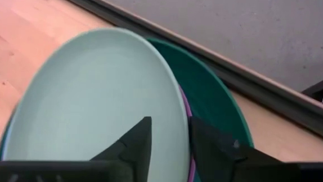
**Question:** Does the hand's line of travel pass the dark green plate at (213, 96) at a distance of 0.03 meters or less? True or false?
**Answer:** false

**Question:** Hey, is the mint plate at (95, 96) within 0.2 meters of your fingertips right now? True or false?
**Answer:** true

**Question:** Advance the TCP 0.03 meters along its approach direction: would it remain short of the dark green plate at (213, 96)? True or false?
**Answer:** true

